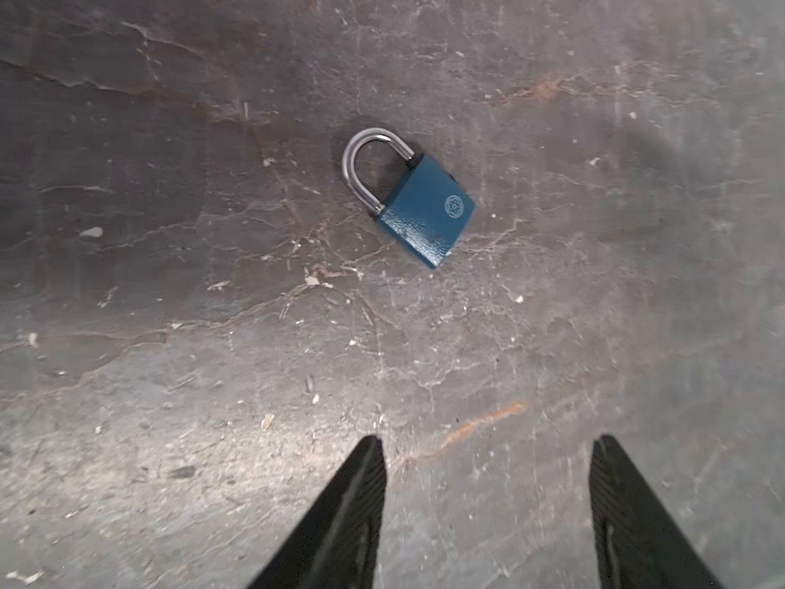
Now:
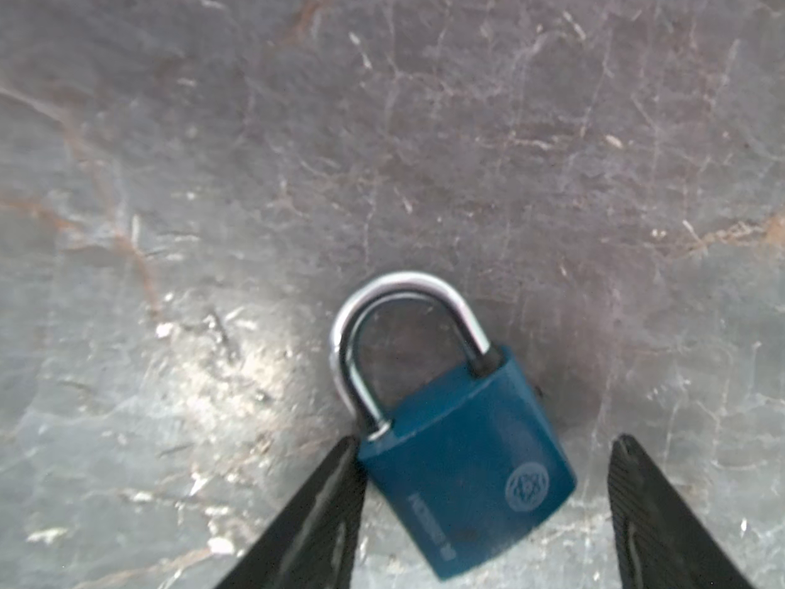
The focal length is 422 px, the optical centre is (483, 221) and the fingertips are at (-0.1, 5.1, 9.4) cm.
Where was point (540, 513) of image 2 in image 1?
[463, 218]
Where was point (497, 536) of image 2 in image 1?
[448, 233]
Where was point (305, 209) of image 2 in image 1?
[327, 94]
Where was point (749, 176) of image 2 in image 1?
[520, 67]
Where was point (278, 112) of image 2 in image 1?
[307, 47]
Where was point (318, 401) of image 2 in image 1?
[348, 194]
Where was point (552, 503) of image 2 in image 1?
[467, 213]
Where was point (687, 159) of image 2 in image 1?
[492, 60]
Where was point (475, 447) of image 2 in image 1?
[429, 190]
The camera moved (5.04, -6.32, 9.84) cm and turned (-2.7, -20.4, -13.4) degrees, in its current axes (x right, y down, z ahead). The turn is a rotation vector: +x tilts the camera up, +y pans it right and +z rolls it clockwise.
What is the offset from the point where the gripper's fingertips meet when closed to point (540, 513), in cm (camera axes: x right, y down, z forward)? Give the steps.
In image 1: (463, 218)
Lens distortion: small
Corrected for the turn = (463, 218) rotated by (2.7, 20.4, 13.4) degrees = (620, 211)
Shift in y = 211 - 513 = -302 px
Pixels from centre = 211 - 221 = -10 px
Depth = (focal length * move down - pixels from centre * move ahead) / shift = (422 * (-6.32) - (-10) * 9.84) / (-302) = (-2667.04 - (-98.4)) / (-302) = -2568.64 / (-302) = 8.5 cm
Right of the camera: about 1.1 cm
Down from the camera: about 5.5 cm
From the fingertips = (right, down, depth) - fingertips = (1.1, 5.5, 8.5) - (-0.1, 5.1, 9.4) = (1.2, 0.4, -0.9) cm
Between the fingers? yes
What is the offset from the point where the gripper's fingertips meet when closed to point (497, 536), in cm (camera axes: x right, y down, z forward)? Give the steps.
In image 1: (448, 233)
Lens distortion: small
Corrected for the turn = (448, 233) rotated by (2.7, 20.4, 13.4) degrees = (600, 223)
Shift in y = 223 - 536 = -313 px
Pixels from centre = 223 - 221 = 2 px
Depth = (focal length * move down - pixels from centre * move ahead) / shift = (422 * (-6.32) - 2 * 9.84) / (-313) = (-2667.04 - 19.68) / (-313) = -2686.72 / (-313) = 8.6 cm
Right of the camera: about 0.3 cm
Down from the camera: about 6.0 cm
From the fingertips = (right, down, depth) - fingertips = (0.3, 6.0, 8.6) - (-0.1, 5.1, 9.4) = (0.4, 0.9, -0.8) cm
Between the fingers? yes
